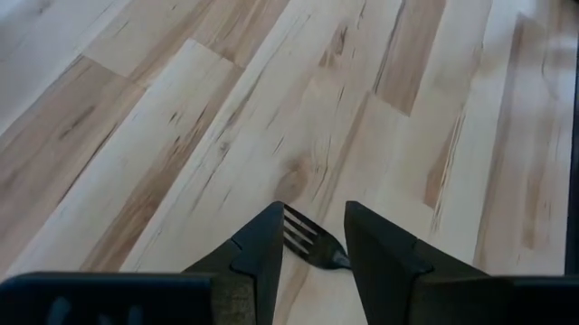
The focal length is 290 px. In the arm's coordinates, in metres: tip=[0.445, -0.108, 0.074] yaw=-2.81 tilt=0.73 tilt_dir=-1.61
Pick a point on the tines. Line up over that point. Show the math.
Tines: at (301, 232)
Spot straight below the gripper: (268, 235)
Offset right in the picture ≈ 0.022 m
Offset up in the picture ≈ 0.002 m
Picture right, in the arm's axes = (cos(yaw), sin(yaw)) = (cos(-2.81), sin(-2.81)) = (-0.946, -0.326)
Picture up, in the arm's axes = (-sin(yaw), cos(yaw)) = (0.326, -0.946)
Move = offset right × picture right + offset up × picture up = 0.022 × (-0.946, -0.326) + 0.002 × (0.326, -0.946) = (-0.020, -0.009) m
Target = tip + move = (0.445, -0.108) + (-0.020, -0.009) = (0.425, -0.117) m
Distance to move = √((-0.020)² + (-0.009)²) = 0.022 m
Lined up before the move (within 0.02 m)? 0.022 ≥ 0.02, so no
